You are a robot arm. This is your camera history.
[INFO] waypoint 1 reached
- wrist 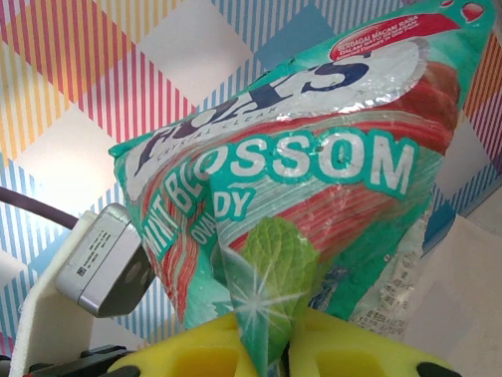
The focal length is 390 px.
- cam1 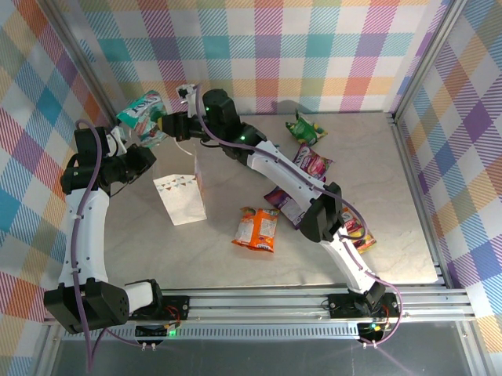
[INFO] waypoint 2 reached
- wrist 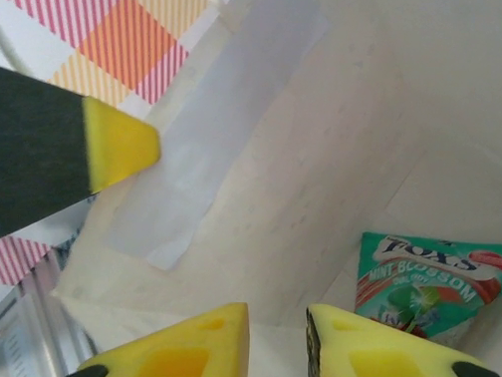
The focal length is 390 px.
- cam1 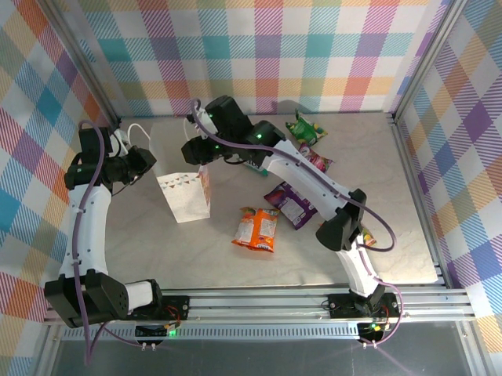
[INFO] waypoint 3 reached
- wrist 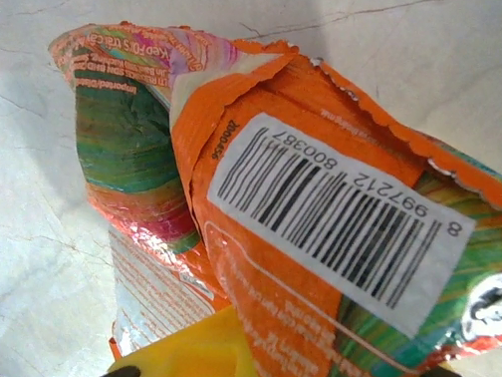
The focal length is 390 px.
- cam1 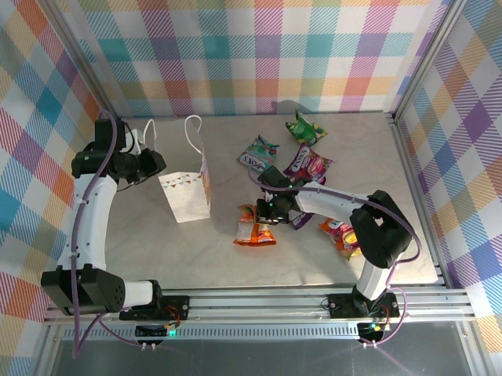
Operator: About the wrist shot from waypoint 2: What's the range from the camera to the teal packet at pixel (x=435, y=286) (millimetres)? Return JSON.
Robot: {"estimate_mm": 303}
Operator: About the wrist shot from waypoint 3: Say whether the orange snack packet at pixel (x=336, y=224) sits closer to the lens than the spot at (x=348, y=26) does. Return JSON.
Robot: {"estimate": true}
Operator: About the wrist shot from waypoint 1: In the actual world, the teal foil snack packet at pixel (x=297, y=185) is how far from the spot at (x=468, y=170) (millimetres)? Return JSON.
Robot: {"estimate_mm": 577}
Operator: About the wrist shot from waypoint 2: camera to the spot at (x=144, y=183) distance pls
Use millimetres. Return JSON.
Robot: {"estimate_mm": 169}
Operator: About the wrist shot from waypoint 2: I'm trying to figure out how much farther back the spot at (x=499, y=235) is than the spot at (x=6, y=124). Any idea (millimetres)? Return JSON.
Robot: {"estimate_mm": 187}
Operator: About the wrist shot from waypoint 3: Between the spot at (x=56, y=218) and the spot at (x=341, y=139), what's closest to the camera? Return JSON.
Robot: {"estimate": "spot at (x=341, y=139)"}
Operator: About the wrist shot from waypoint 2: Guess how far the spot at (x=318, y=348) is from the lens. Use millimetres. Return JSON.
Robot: {"estimate_mm": 74}
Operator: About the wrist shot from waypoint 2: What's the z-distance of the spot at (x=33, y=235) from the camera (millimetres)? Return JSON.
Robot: {"estimate_mm": 572}
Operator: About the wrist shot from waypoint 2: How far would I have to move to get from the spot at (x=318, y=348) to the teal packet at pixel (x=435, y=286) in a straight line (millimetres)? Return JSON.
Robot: {"estimate_mm": 269}
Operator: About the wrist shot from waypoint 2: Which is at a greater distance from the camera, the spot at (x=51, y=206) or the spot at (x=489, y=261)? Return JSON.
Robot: {"estimate": "spot at (x=489, y=261)"}
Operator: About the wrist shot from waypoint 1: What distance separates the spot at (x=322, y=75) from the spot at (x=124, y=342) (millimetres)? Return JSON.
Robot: {"estimate_mm": 521}
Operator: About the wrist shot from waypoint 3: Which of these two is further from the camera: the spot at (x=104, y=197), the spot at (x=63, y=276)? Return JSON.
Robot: {"estimate": "spot at (x=63, y=276)"}
